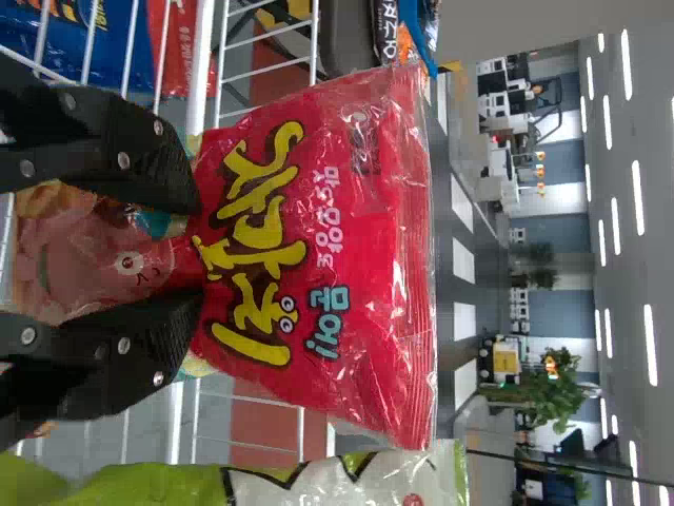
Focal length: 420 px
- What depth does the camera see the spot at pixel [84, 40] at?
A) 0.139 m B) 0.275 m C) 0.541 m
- B) 0.275 m
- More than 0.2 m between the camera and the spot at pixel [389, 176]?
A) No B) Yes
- A) No
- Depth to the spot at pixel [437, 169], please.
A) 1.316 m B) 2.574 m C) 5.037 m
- C) 5.037 m
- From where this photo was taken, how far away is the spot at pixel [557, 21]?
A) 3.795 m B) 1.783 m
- B) 1.783 m
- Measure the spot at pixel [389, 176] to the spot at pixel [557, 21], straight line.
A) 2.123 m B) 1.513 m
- A) 2.123 m
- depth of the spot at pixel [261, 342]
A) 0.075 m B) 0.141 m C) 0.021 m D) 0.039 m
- B) 0.141 m
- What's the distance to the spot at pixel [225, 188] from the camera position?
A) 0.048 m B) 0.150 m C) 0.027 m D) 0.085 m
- B) 0.150 m
